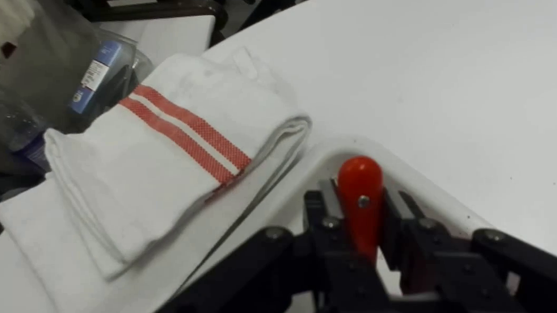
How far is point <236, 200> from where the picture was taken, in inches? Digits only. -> 9.1
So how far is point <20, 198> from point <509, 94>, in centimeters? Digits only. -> 33.1
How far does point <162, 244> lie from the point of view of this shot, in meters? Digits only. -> 0.222
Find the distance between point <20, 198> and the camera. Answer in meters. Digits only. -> 0.257
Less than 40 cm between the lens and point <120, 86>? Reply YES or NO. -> NO
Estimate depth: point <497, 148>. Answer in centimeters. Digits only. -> 24.4
